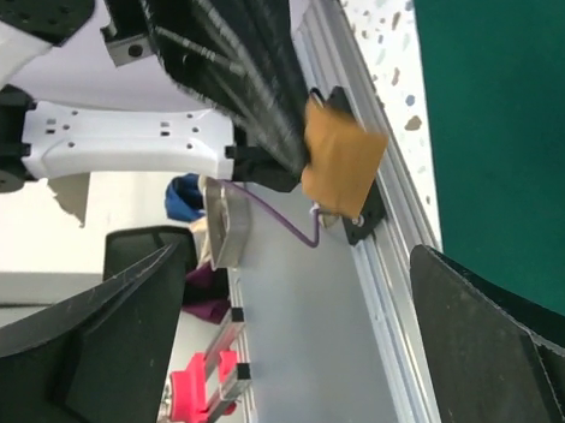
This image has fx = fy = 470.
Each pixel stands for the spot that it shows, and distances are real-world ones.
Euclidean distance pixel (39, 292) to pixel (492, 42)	258.8 cm
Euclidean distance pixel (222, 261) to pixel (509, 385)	89.8 cm
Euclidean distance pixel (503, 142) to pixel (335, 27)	36.0 cm
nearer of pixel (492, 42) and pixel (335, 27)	pixel (492, 42)
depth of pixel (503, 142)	34.0 cm
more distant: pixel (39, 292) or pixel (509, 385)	pixel (39, 292)
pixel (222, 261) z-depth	96.1 cm
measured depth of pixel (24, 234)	245.2 cm
